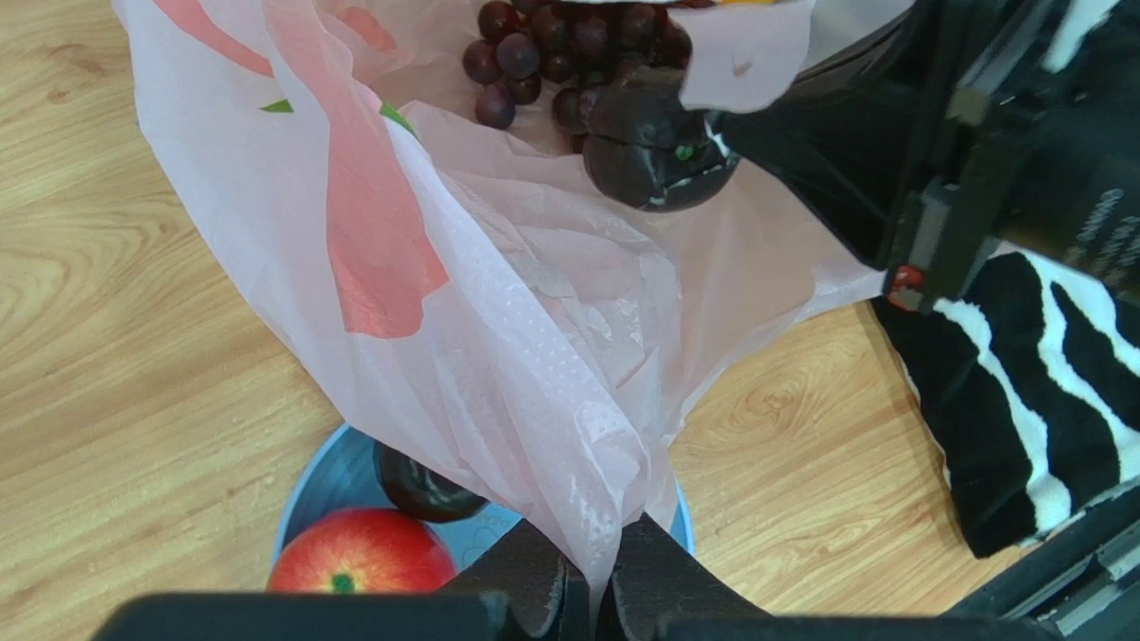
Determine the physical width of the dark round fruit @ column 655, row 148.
4.9 cm
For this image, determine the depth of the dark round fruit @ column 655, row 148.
25.2 cm
